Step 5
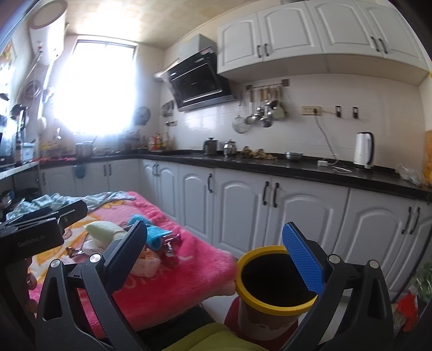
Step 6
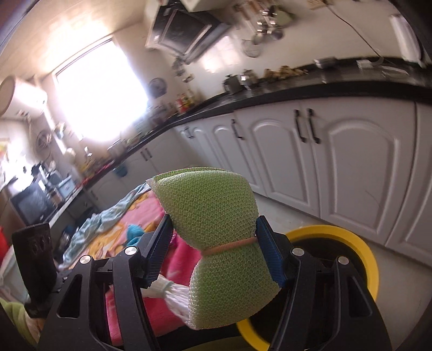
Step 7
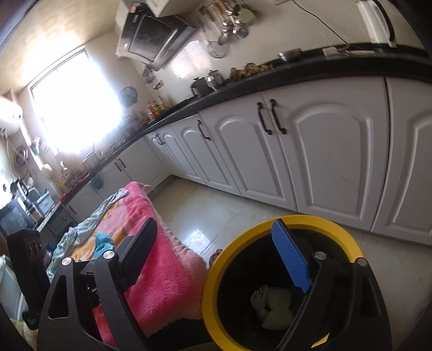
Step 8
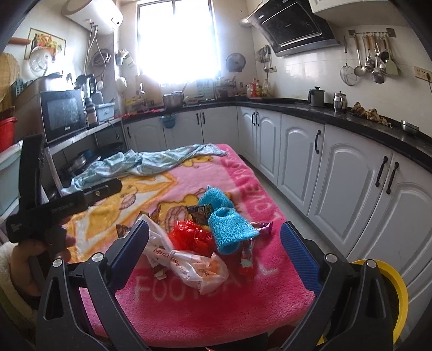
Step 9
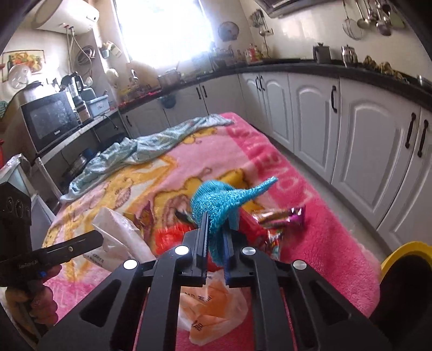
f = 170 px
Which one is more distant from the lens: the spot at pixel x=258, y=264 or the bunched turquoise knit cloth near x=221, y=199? The bunched turquoise knit cloth near x=221, y=199
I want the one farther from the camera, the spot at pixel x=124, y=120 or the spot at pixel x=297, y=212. The spot at pixel x=124, y=120
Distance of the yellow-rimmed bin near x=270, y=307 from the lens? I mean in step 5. 25.8cm
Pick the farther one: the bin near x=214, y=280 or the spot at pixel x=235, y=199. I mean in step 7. The spot at pixel x=235, y=199
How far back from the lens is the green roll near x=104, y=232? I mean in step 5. 26.6cm
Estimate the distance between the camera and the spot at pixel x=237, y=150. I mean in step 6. 100.7cm
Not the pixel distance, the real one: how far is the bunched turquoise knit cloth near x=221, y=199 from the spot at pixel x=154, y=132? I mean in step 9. 168.6cm
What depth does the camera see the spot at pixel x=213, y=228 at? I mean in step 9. 10.7cm
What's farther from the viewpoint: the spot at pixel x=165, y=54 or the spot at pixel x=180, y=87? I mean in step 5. The spot at pixel x=165, y=54
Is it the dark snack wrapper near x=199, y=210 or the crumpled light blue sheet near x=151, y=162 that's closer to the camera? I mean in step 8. The dark snack wrapper
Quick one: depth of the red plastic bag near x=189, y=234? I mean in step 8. 25.8cm
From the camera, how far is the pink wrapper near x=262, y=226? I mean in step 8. 31.0cm
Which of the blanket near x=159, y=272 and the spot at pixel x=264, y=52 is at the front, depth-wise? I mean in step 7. The blanket near x=159, y=272
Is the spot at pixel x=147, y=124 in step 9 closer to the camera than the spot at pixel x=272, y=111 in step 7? No
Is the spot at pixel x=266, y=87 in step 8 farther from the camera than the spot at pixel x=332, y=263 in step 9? Yes
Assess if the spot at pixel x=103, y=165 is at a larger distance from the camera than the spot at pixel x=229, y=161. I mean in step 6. Yes
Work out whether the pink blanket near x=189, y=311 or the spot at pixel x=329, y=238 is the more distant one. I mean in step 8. The spot at pixel x=329, y=238
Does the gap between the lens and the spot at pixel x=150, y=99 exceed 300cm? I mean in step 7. No
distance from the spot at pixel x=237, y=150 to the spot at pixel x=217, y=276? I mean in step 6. 95.4cm
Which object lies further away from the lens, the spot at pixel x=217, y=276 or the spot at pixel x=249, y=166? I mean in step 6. The spot at pixel x=249, y=166
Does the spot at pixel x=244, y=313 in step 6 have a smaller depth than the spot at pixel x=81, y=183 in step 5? Yes
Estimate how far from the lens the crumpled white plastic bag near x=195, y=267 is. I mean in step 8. 20.8cm
